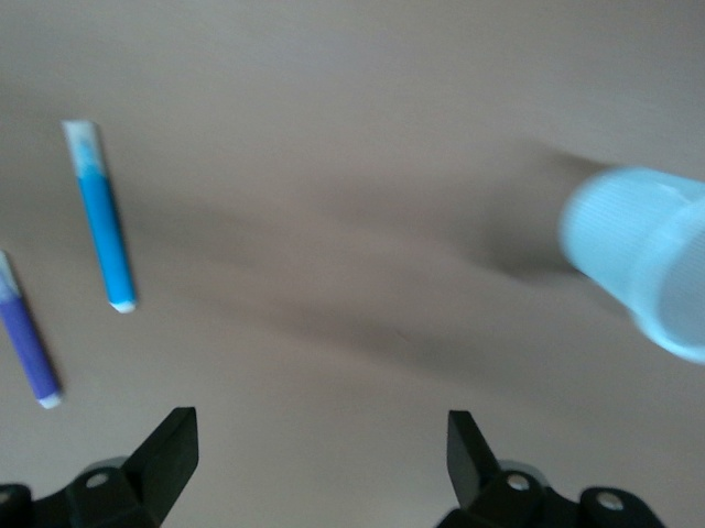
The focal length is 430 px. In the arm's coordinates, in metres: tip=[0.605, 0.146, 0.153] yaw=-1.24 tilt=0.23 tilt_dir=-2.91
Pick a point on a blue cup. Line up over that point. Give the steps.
Blue cup: pixel (632, 222)
Going straight down, the gripper lands at: (342, 275)
Gap right in the image ≈ 0.159 m
Gap up in the image ≈ 0.054 m
Image right, in the arm's axes = (cos(yaw), sin(yaw)) = (cos(-1.24), sin(-1.24)) = (0.325, -0.946)
Image up, in the arm's axes = (-sin(yaw), cos(yaw)) = (0.946, 0.325)
Move = gap right × image right + gap up × image up = 0.159 × (0.325, -0.946) + 0.054 × (0.946, 0.325) = (0.103, -0.133) m
Target = tip + move = (0.605, 0.146) + (0.103, -0.133) = (0.708, 0.013) m
Distance to move = √(0.103² + (-0.133)²) = 0.168 m
Lined up to begin with (within 0.02 m)? 0.168 ≥ 0.02, so no
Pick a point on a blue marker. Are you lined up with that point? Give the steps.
Blue marker: pixel (82, 132)
Going straight down, the gripper lands at: (342, 275)
Gap right in the image ≈ -0.166 m
Gap up in the image ≈ 0.102 m
Image right, in the arm's axes = (cos(yaw), sin(yaw)) = (cos(-1.24), sin(-1.24)) = (0.325, -0.946)
Image up, in the arm's axes = (-sin(yaw), cos(yaw)) = (0.946, 0.325)
Move = gap right × image right + gap up × image up = -0.166 × (0.325, -0.946) + 0.102 × (0.946, 0.325) = (0.043, 0.190) m
Target = tip + move = (0.605, 0.146) + (0.043, 0.190) = (0.648, 0.336) m
Distance to move = √(0.043² + 0.190²) = 0.195 m
Lined up (within 0.02 m)? 0.195 ≥ 0.02, so no
